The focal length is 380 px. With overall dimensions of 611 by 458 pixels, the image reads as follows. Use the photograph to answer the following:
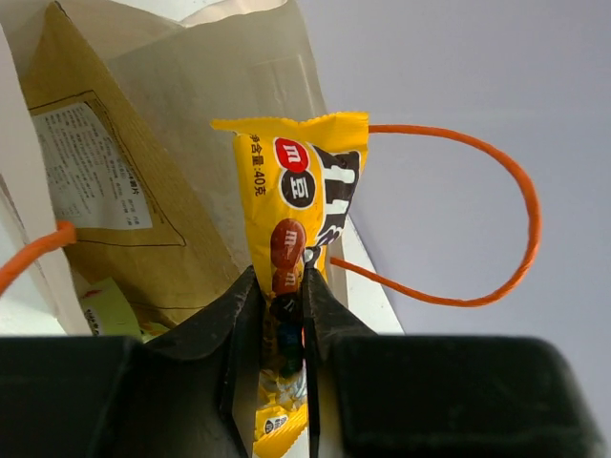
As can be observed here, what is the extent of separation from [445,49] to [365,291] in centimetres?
49.0

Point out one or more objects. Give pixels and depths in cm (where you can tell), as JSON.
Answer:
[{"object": "green packet", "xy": [110, 305]}, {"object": "yellow packet", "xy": [298, 191], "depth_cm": 11.7}]

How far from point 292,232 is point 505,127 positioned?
1.133 feet

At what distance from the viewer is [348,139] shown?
13.8 centimetres

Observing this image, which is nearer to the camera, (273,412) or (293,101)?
(273,412)

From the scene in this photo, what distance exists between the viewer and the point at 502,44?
31.8 centimetres

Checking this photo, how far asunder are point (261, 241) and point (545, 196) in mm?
400

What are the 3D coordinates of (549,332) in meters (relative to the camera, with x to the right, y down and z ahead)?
(0.385, 0.153, 0.568)

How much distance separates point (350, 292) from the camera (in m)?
0.709

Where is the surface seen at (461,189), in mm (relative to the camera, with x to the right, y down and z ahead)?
(204, -54, 467)

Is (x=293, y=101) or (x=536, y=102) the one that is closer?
(x=293, y=101)

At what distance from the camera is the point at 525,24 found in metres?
0.298

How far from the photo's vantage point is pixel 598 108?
12.22 inches

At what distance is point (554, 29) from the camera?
289 mm

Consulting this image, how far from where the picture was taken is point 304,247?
12.2 cm

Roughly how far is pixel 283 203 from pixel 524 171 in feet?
1.203

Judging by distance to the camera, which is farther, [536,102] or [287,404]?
[536,102]

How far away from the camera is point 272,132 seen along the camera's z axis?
127mm
